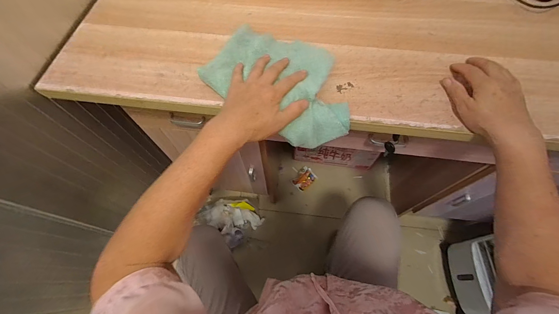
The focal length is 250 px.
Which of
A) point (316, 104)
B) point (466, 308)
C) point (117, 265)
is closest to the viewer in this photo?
point (117, 265)

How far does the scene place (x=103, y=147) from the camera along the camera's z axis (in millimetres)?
560

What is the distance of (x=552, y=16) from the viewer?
18.55 inches

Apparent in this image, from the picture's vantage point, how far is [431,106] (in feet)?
1.254

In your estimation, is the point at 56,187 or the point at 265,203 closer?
the point at 56,187

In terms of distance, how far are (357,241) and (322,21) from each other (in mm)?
451

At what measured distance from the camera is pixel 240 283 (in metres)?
0.573

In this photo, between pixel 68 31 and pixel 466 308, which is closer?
pixel 68 31

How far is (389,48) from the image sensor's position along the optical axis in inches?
17.27

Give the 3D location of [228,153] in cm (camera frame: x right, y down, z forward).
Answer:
(-6.6, -0.5, 32.4)

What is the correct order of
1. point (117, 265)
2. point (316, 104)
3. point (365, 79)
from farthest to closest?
1. point (365, 79)
2. point (316, 104)
3. point (117, 265)

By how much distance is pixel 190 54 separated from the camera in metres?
0.439

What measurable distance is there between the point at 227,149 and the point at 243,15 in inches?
12.39

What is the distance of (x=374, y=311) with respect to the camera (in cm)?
29.3

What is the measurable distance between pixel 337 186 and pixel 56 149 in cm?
91.0

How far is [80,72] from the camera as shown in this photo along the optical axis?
42.3 centimetres

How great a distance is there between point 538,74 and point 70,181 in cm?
88.4

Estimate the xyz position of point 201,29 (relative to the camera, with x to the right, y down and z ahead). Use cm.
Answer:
(-14.7, -24.1, 46.9)

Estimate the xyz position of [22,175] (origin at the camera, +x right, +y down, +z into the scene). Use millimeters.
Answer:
(-439, 31, 426)

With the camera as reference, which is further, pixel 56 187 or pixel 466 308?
pixel 466 308

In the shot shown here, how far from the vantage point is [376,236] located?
51.7 centimetres

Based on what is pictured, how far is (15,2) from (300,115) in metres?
0.467

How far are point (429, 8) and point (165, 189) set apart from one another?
22.69 inches
